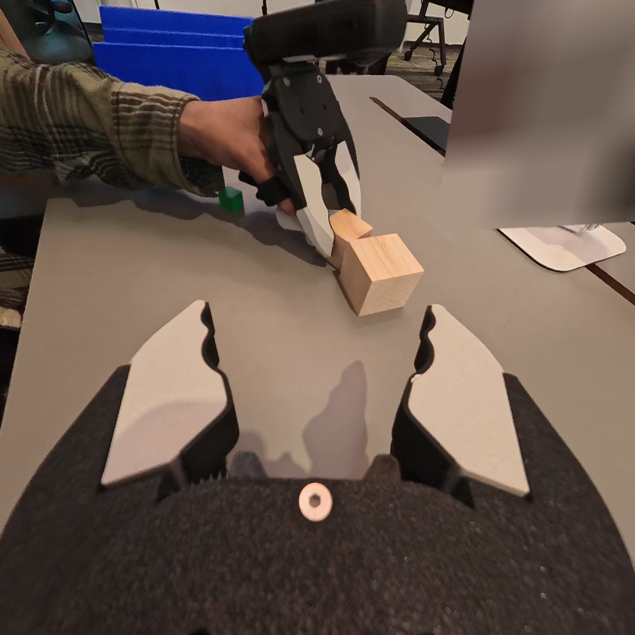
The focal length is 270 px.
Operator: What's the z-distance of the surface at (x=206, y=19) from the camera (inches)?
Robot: About 18.6 inches
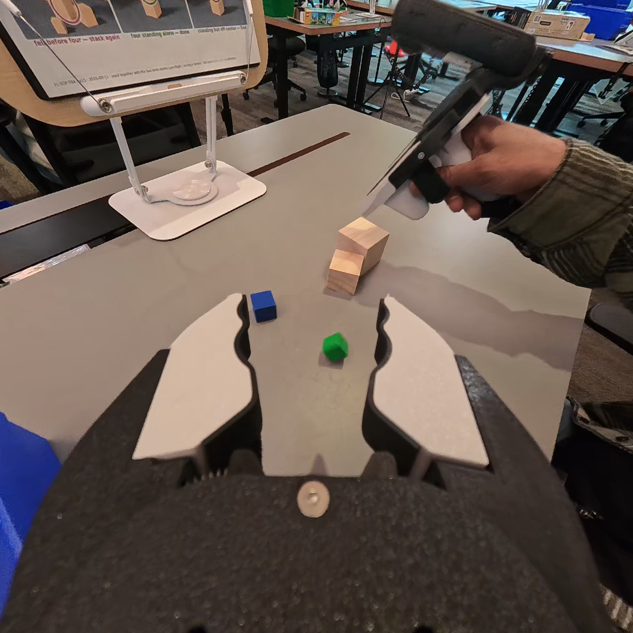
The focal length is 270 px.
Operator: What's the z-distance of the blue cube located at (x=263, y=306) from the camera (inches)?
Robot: About 12.0 inches
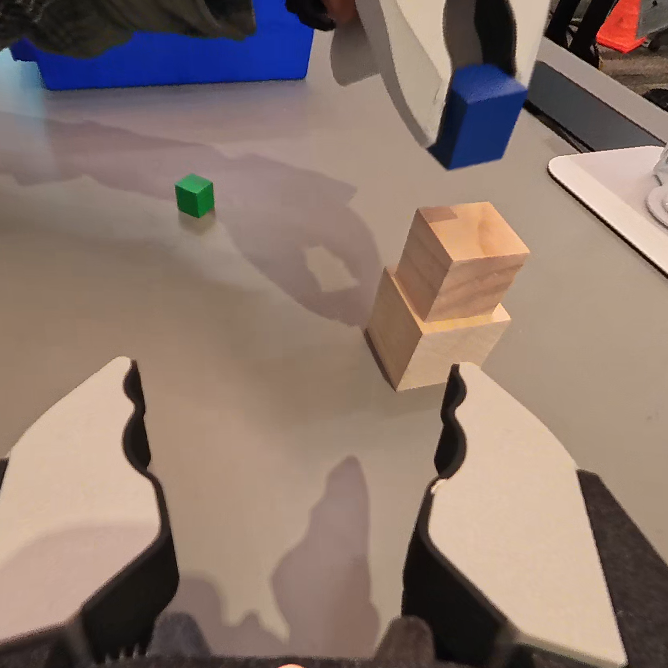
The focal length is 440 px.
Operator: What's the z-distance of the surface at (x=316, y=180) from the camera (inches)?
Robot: About 15.7 inches
